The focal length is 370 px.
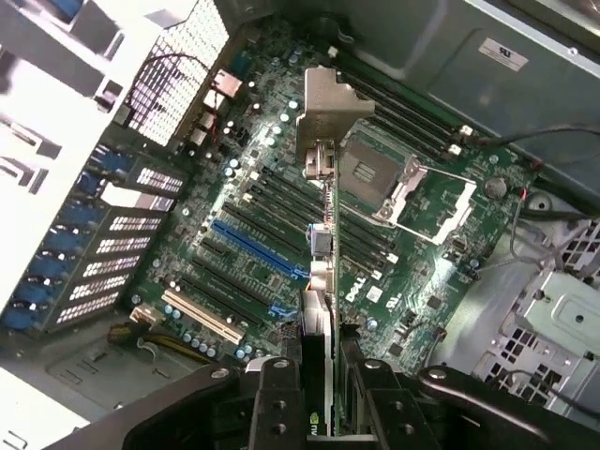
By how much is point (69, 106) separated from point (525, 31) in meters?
0.407

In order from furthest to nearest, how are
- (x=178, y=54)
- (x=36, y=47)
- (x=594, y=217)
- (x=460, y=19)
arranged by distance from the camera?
1. (x=594, y=217)
2. (x=36, y=47)
3. (x=178, y=54)
4. (x=460, y=19)

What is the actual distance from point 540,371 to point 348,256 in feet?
0.611

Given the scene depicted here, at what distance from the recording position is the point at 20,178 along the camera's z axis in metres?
0.359

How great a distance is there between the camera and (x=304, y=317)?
0.493ft

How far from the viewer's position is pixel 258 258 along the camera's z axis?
0.359 metres

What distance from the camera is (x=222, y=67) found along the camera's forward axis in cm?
33.6

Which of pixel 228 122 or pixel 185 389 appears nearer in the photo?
pixel 185 389

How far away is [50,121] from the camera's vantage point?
1.251ft

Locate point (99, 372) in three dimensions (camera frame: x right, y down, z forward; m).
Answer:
(-0.145, 0.104, 0.265)

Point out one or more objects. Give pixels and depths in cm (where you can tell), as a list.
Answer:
- bracket (329, 104)
- gpu (320, 280): 16.1 cm

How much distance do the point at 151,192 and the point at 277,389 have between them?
24.9 cm

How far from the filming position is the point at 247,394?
9.8cm

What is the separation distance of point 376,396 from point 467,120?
32.6cm

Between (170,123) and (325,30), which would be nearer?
(170,123)

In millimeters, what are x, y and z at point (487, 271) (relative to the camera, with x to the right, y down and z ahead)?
(186, 41, 364)

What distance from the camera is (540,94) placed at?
0.258 m

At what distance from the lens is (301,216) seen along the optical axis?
0.355 m
